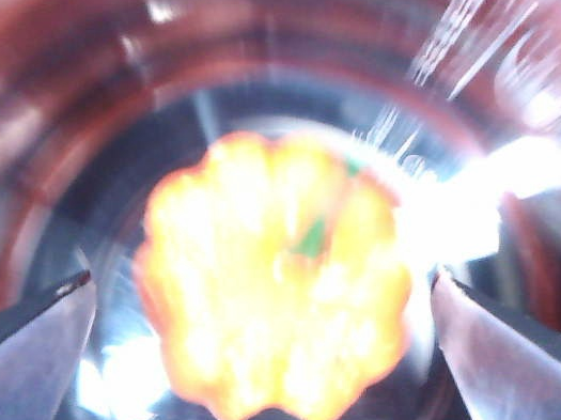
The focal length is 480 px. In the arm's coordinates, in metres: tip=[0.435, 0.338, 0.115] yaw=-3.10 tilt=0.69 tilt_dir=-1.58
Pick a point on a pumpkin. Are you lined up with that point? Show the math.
Pumpkin: at (273, 294)
Where the gripper would land, going straight down: (264, 284)
Error right in the picture ≈ 0.001 m
Error up in the picture ≈ -0.005 m
Picture right, in the arm's axes = (cos(yaw), sin(yaw)) = (cos(-3.10), sin(-3.10)) = (-0.999, -0.042)
Picture up, in the arm's axes = (-sin(yaw), cos(yaw)) = (0.042, -0.999)
Move = error right × picture right + error up × picture up = 0.001 × (-0.999, -0.042) + (-0.005) × (0.042, -0.999) = (-0.001, 0.005) m
Goal = tip + move = (0.435, 0.338) + (-0.001, 0.005) = (0.434, 0.343) m
Distance to move = √((-0.001)² + 0.005²) = 0.005 m
Lined up (within 0.02 m)? 0.005 < 0.02, so yes
